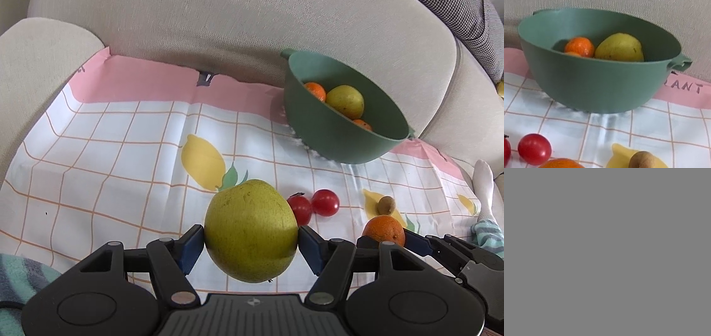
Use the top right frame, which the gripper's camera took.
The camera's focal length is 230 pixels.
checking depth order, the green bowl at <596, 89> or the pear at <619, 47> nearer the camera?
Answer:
the green bowl
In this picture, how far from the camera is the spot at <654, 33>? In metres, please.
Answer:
approx. 0.324 m
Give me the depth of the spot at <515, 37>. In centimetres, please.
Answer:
approx. 40.5 cm
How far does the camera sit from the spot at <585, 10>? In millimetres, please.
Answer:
approx. 350 mm
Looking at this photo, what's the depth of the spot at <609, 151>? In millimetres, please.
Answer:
approx. 226 mm
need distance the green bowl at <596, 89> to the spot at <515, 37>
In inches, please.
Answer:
approx. 10.3 in
